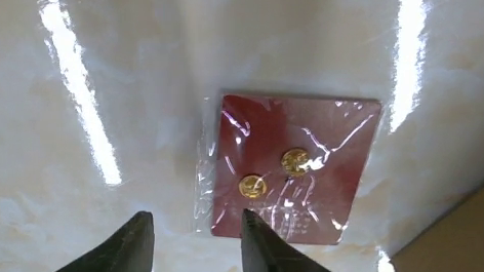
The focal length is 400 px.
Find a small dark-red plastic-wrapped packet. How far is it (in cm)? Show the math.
Pixel: (284, 158)
Edge pixels: (198, 163), (361, 173)
Span in the image = √((361 − 198)² + (173 − 163)²) = 163 px
Actual span ≈ 6.6 cm
Distance = focal length × actual span ÷ span in the image = 400 × 6.6 ÷ 163 = 16.2 cm
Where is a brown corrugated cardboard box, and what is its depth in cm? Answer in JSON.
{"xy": [461, 258], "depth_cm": 15.2}
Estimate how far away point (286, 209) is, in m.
0.173
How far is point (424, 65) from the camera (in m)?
0.137
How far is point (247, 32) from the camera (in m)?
0.136
